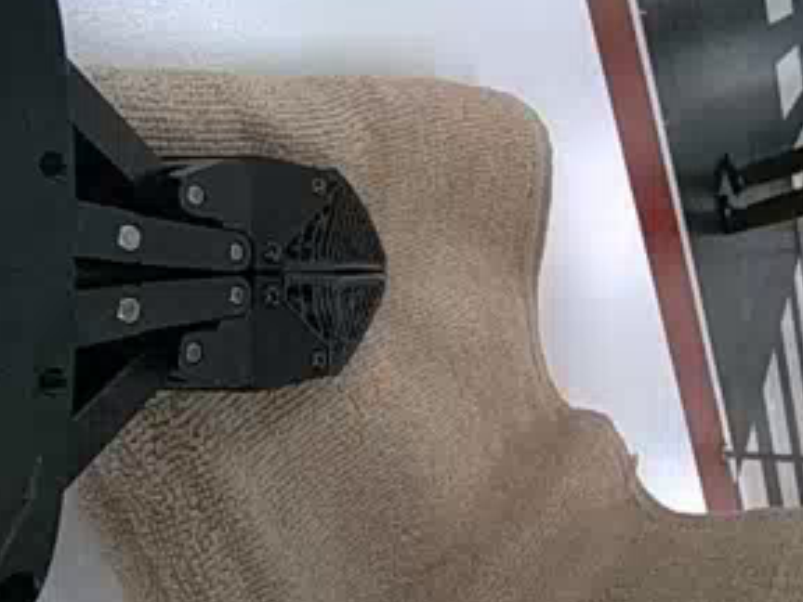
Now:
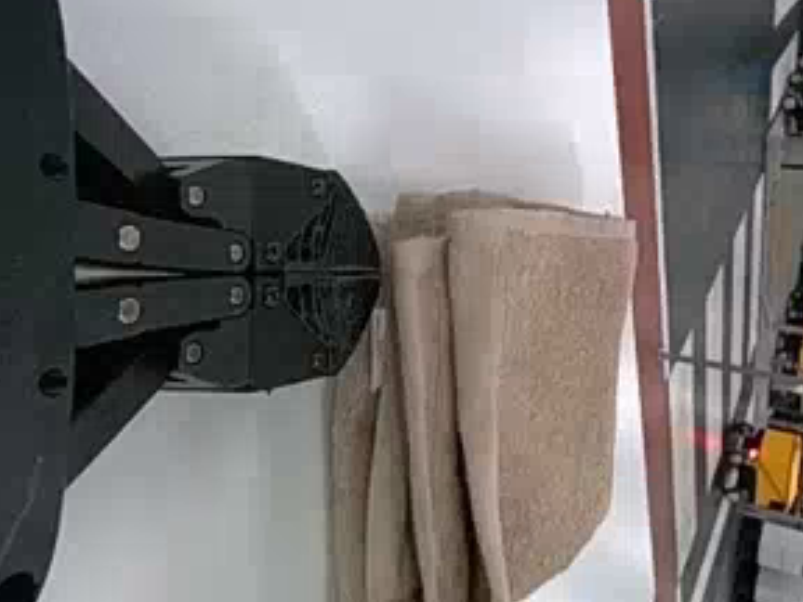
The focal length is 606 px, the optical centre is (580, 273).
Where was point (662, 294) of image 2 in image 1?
[716, 390]
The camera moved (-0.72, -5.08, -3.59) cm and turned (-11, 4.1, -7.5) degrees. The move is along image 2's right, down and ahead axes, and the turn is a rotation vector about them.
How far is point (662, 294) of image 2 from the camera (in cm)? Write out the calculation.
Same point in image 1: (716, 390)
Lens distortion: small
Corrected for the turn = (716, 390) rotated by (11, -4.1, 7.5) degrees = (660, 285)
Shift in y = 285 - 294 = -9 px, too small to triangulate
Estimated depth ≈ 366.5 cm
